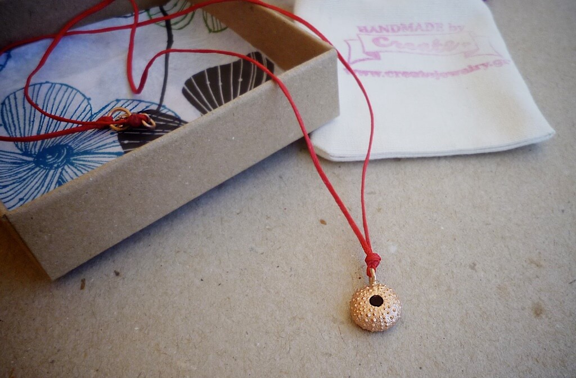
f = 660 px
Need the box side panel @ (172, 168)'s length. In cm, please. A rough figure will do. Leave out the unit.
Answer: 10
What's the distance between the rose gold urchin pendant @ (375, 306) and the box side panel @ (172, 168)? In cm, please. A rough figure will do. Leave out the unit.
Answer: 7
